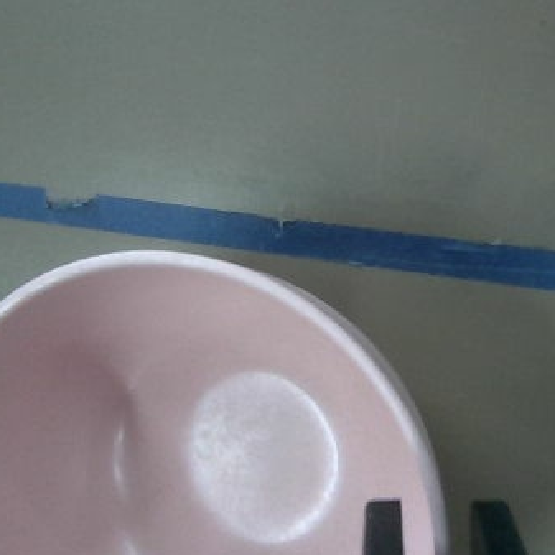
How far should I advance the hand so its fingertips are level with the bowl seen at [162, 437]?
1.9 in.
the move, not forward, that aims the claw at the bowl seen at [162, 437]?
Left: 2.8 in; up: 0.3 in.
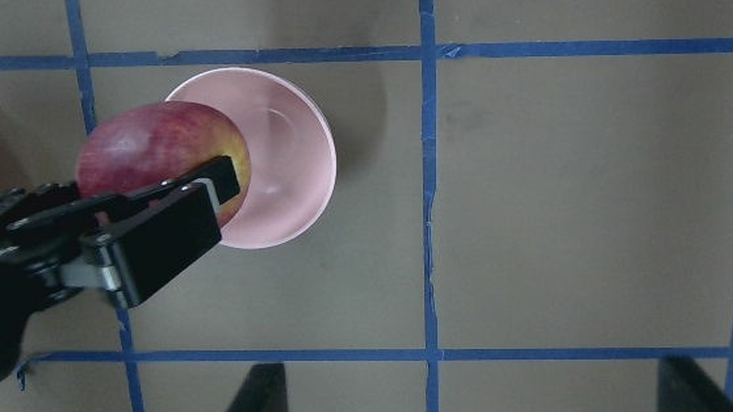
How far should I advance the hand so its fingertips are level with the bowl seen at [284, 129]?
11.0 in.
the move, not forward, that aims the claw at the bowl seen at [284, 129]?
Left: 4.5 in; up: 1.8 in.
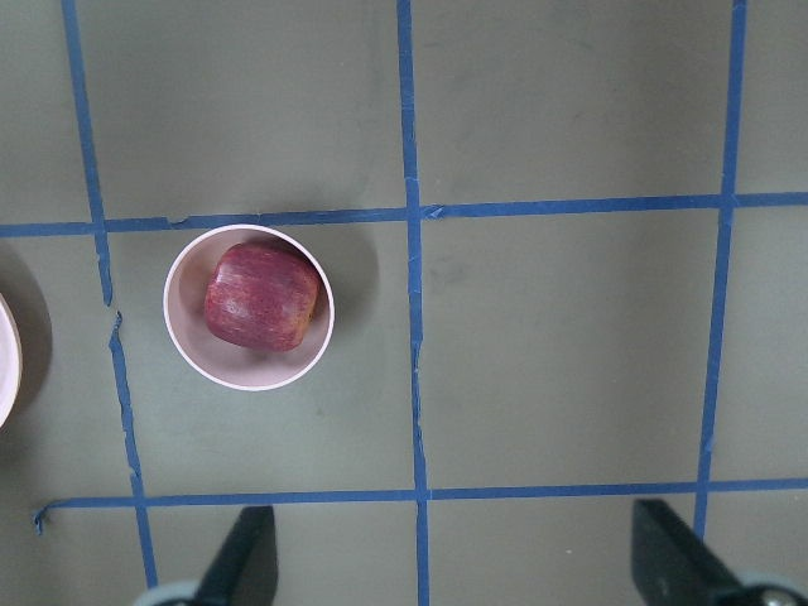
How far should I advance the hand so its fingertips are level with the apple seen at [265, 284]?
9.6 in.
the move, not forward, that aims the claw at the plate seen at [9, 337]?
Left: 12.5 in; up: 0.1 in.
